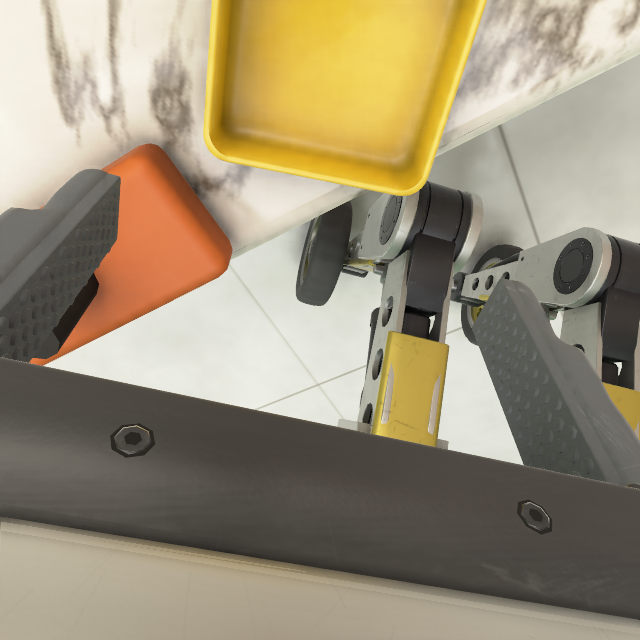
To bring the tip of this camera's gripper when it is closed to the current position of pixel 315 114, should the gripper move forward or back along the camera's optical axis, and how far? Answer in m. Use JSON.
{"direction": "forward", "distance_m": 0.067}

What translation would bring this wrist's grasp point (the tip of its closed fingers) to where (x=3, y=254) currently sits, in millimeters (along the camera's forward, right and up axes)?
(-55, -57, -6)

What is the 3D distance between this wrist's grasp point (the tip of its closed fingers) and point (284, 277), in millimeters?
986

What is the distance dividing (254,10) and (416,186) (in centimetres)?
9.1

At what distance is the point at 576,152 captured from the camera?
3.168 feet

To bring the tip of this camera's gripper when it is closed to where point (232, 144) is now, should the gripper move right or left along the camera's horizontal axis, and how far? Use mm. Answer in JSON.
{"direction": "left", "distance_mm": 34}

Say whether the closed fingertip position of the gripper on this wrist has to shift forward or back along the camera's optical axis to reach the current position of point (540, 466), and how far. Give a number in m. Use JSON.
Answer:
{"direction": "back", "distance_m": 0.037}

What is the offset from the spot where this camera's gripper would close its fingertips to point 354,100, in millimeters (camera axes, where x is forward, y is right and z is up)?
(63, 17, 73)

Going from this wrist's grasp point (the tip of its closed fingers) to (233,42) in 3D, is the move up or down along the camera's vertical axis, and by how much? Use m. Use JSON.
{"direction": "up", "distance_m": 0.090}

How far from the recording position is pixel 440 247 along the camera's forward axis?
0.562 metres

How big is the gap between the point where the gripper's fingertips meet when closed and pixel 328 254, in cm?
72.7

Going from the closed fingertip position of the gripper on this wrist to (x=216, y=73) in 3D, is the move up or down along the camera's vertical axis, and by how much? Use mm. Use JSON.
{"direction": "up", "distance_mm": 71}

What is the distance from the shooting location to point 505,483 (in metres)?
0.069

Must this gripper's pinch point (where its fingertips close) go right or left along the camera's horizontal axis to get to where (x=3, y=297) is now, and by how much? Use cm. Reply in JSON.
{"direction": "left", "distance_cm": 5.2}

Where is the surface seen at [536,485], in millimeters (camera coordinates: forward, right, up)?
(70, 30, -23)

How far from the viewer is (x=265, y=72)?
209 mm

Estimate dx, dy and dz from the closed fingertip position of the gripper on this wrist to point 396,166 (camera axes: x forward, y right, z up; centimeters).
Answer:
(7.7, 3.6, 5.0)

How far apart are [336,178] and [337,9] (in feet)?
0.204

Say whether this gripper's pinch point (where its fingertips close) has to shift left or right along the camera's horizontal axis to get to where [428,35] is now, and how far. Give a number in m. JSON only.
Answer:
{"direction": "right", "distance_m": 0.044}

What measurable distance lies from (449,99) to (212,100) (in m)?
0.087
